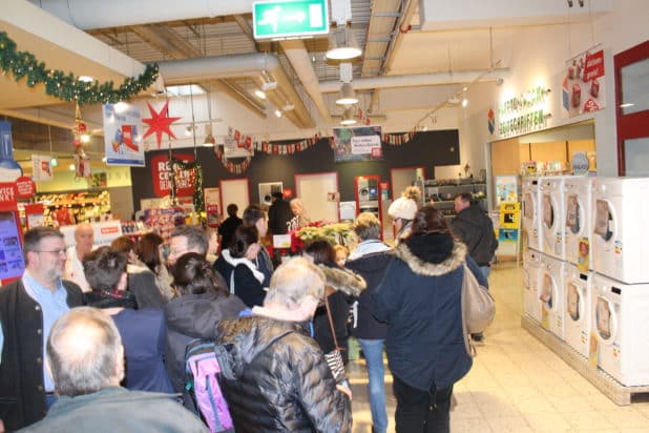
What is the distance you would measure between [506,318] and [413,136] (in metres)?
10.6

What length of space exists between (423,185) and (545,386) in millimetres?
9217

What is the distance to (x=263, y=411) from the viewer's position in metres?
2.03

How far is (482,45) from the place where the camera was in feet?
38.3

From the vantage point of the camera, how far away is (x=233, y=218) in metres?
8.38

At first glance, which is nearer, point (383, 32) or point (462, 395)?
point (462, 395)

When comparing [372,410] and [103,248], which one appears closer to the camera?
[103,248]

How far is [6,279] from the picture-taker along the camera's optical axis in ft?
13.7

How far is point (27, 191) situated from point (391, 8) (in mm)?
5362

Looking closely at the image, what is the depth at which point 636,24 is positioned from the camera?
6230 millimetres

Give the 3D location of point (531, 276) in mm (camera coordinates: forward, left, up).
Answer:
(6141, -2374, -691)

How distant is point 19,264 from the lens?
4.26m

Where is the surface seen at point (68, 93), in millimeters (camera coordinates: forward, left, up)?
(5020, 2393, 1155)

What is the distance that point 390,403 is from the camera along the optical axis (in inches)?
182

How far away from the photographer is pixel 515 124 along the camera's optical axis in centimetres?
1075

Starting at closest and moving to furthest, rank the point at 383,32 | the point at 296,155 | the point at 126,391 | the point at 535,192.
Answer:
the point at 126,391 → the point at 535,192 → the point at 383,32 → the point at 296,155

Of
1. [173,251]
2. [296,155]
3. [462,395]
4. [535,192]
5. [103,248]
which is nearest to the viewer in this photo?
[103,248]

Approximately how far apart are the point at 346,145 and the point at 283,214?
21.6ft

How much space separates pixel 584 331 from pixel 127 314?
158 inches

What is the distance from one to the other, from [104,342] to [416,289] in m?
1.68

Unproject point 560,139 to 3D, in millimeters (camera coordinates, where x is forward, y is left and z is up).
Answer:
(11828, -5198, 1702)

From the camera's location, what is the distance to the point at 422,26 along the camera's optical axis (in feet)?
23.4
